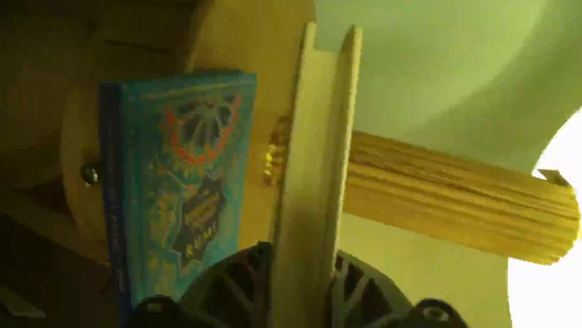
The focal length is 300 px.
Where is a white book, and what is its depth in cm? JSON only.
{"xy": [310, 189], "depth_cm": 10.2}
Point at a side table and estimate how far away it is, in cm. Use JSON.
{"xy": [258, 2], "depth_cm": 27.6}
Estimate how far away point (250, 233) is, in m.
0.435
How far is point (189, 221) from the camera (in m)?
0.217
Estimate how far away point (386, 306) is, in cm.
8.9
